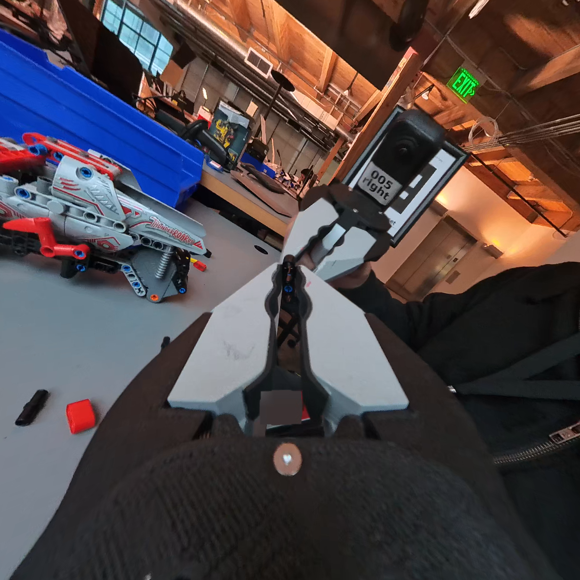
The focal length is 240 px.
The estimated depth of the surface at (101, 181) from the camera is 15.2 centimetres.
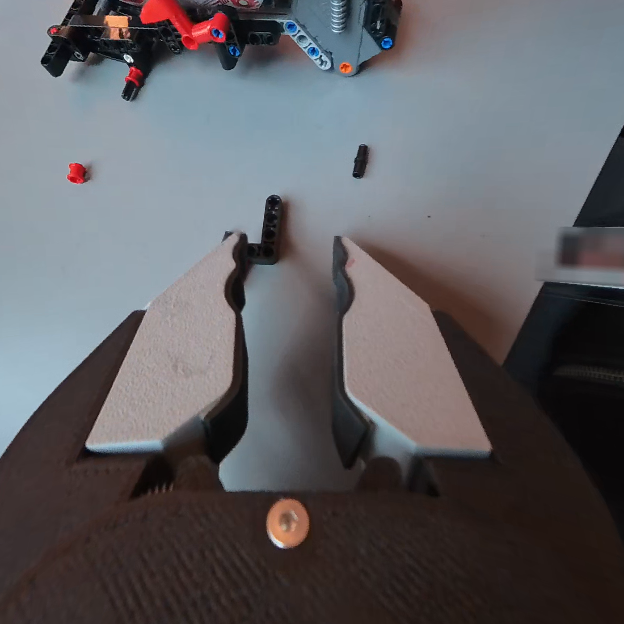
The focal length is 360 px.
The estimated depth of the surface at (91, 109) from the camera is 18.2 centimetres.
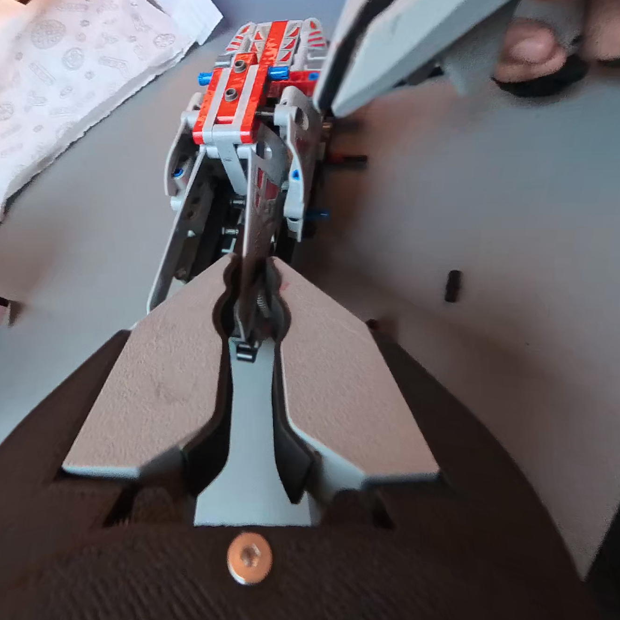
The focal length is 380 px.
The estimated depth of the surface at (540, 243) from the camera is 21.2 centimetres.
